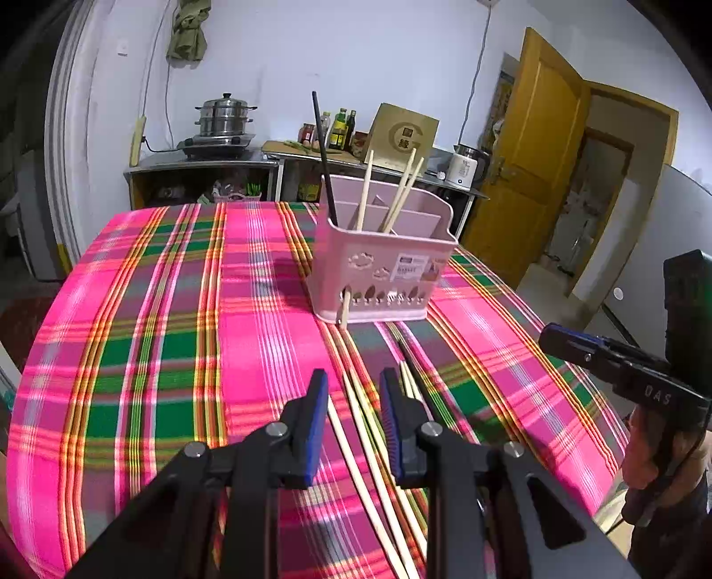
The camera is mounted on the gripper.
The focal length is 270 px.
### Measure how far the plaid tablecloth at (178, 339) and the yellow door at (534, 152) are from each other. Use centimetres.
193.8 cm

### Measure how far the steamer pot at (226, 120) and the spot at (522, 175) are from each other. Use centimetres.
169.3 cm

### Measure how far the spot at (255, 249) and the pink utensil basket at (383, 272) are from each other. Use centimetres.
21.6 cm

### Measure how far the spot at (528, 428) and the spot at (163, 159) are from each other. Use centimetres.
149.6 cm

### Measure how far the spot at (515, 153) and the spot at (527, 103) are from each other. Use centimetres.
35.3 cm

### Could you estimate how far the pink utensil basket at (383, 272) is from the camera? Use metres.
0.281 m

